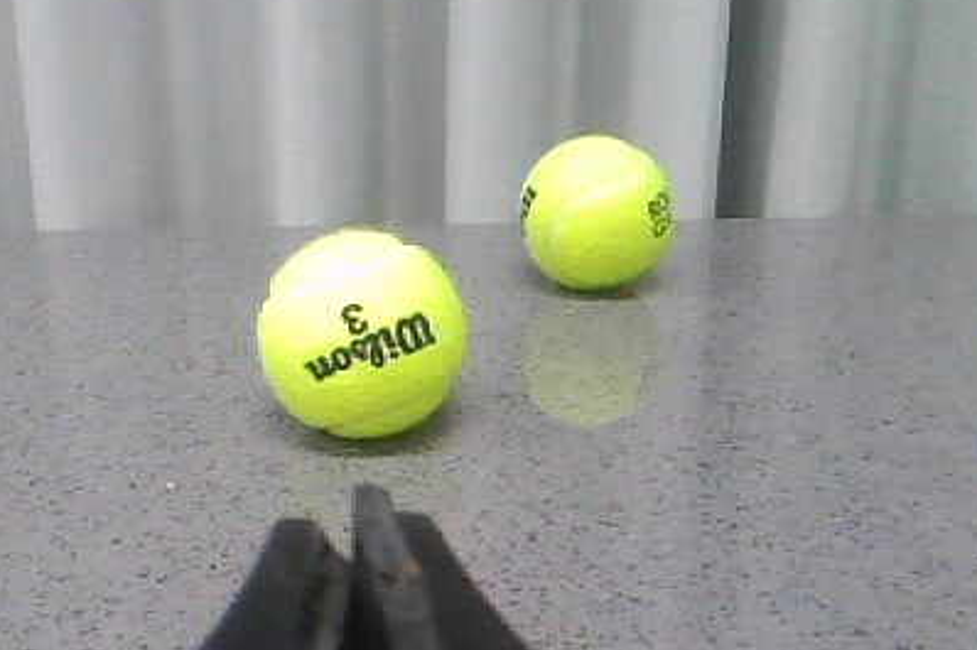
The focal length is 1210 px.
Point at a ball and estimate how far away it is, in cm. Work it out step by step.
Pixel: (362, 312)
Endpoints: (362, 229), (362, 437)
Apparent size = 437 − 229 = 208 px
Real size ≈ 6.5 cm
Distance from the camera = focal length × real size ÷ apparent size = 1210 × 6.5 ÷ 208 = 37.8 cm
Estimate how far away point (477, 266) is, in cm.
57.6
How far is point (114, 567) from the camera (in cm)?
31.9
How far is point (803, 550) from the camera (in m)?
0.32
